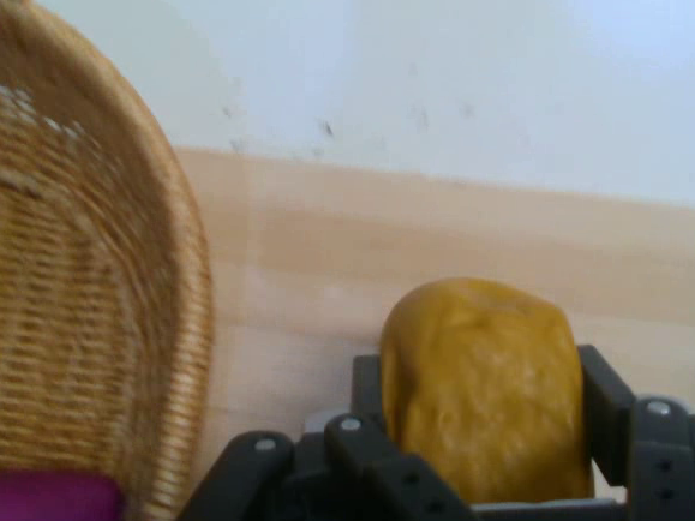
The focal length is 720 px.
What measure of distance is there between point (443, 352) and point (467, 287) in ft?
0.092

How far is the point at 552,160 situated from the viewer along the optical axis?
291 millimetres

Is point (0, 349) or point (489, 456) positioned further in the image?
point (0, 349)

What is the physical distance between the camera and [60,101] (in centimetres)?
27.0

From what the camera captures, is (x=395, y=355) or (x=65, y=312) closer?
(x=395, y=355)

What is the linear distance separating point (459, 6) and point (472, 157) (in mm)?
70

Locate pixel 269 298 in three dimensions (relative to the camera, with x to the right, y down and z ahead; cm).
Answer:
(-3.0, 1.5, 28.0)

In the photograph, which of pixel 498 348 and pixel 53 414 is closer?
pixel 498 348

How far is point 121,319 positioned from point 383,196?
11.2 cm

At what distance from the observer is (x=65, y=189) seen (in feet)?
0.943

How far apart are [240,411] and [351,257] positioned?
0.236 ft

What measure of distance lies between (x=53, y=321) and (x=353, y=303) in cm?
11.4

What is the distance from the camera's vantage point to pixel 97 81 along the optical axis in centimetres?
22.4

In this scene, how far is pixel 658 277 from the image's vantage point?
0.905ft

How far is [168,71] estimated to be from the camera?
1.018 ft

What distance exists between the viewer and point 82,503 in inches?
9.27

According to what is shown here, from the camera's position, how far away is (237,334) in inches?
10.90

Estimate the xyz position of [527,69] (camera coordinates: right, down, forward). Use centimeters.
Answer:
(7.4, -7.9, 30.3)

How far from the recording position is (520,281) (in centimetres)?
27.8

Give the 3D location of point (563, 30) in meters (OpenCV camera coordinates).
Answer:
(0.090, -0.096, 0.308)

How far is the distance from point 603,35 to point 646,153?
5.5 centimetres
